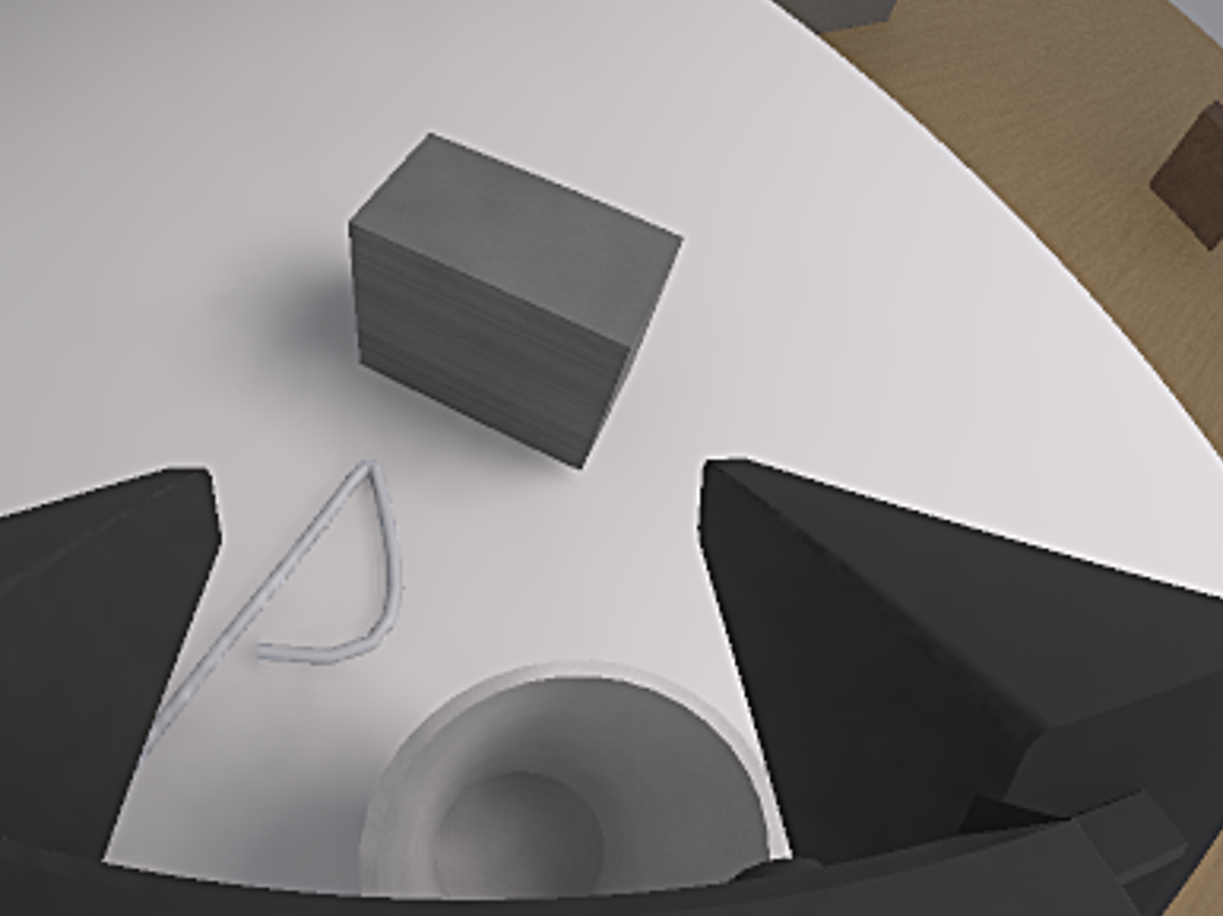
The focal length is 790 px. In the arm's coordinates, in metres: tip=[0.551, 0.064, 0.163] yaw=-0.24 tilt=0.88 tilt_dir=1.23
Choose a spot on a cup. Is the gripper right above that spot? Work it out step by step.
Cup: pixel (568, 790)
Going straight down, the gripper lands at: (435, 689)
Error right in the image ≈ 0.036 m
Error up in the image ≈ -0.030 m
Image right, in the arm's axes = (cos(yaw), sin(yaw)) = (cos(-0.24), sin(-0.24)) = (0.971, -0.238)
Image up, in the arm's axes = (-sin(yaw), cos(yaw)) = (0.238, 0.971)
Move = error right × image right + error up × image up = 0.036 × (0.971, -0.238) + (-0.030) × (0.238, 0.971) = (0.028, -0.038) m
Goal = tip + move = (0.551, 0.064) + (0.028, -0.038) = (0.579, 0.026) m
Distance to move = √(0.028² + (-0.038)²) = 0.047 m
Lined up (within 0.02 m)? 0.047 ≥ 0.02, so no
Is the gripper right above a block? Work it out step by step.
Block: pixel (505, 293)
Going straight down, the gripper lands at: (435, 689)
Error right in the image ≈ 0.015 m
Error up in the image ≈ 0.088 m
Image right, in the arm's axes = (cos(yaw), sin(yaw)) = (cos(-0.24), sin(-0.24)) = (0.971, -0.238)
Image up, in the arm's axes = (-sin(yaw), cos(yaw)) = (0.238, 0.971)
Move = error right × image right + error up × image up = 0.015 × (0.971, -0.238) + 0.088 × (0.238, 0.971) = (0.036, 0.082) m
Goal = tip + move = (0.551, 0.064) + (0.036, 0.082) = (0.587, 0.146) m
Distance to move = √(0.036² + 0.082²) = 0.090 m
Lined up (within 0.02 m)? 0.090 ≥ 0.02, so no
